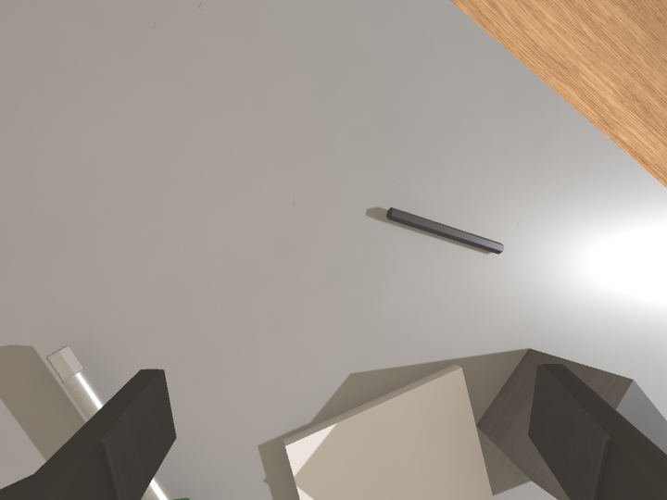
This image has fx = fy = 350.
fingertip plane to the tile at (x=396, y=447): 2.0 inches
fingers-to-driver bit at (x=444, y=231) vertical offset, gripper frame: up: 1.2 inches
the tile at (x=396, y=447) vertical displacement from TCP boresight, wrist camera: down: 2.5 inches
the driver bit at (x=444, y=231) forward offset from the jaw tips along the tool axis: 3.4 inches
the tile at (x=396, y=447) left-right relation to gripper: right
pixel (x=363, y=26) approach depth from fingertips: 4.2 inches
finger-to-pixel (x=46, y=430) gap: 4.5 inches
